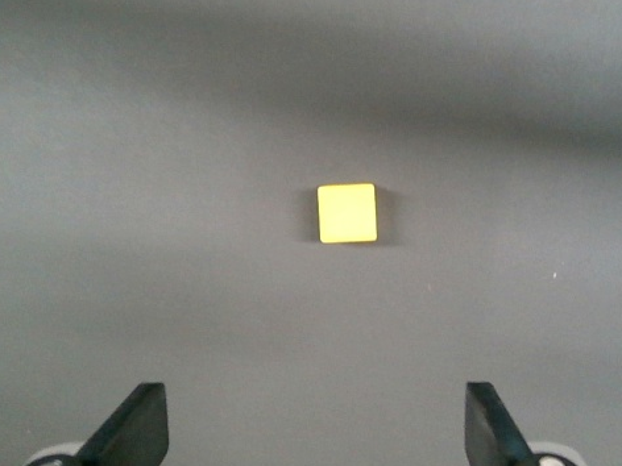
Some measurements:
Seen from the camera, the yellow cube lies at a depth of 45.3 centimetres.
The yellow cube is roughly 4.9 centimetres across.
